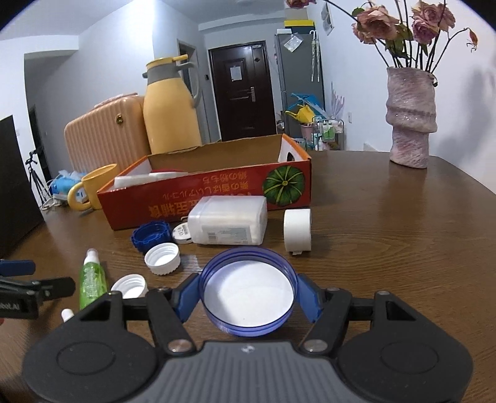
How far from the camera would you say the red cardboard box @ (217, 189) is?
30.9cm
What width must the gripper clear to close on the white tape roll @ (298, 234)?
2.7cm
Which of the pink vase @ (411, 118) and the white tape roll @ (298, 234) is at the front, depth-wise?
the white tape roll
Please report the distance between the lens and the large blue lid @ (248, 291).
13.7cm
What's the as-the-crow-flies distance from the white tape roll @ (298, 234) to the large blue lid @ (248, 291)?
10.1cm
